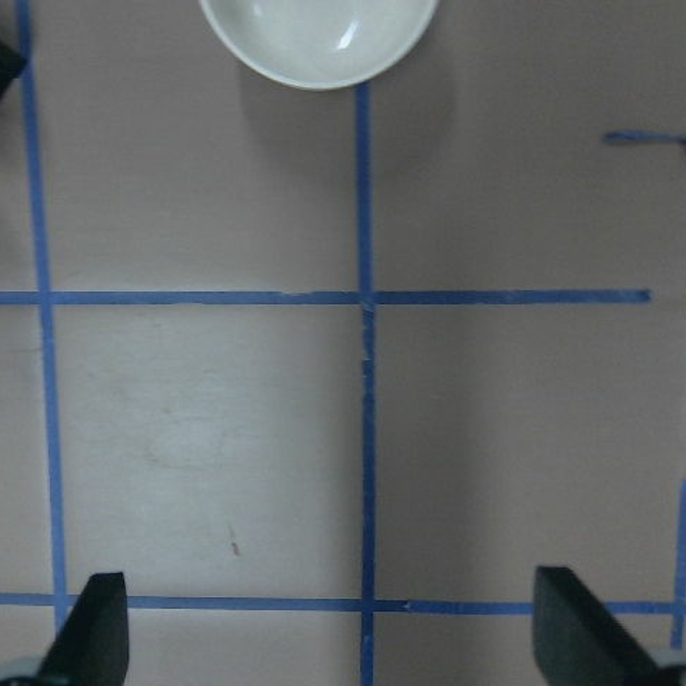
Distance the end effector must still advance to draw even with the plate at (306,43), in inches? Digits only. 12.7
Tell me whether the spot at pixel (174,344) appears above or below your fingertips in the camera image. above
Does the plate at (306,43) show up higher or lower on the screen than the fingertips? higher
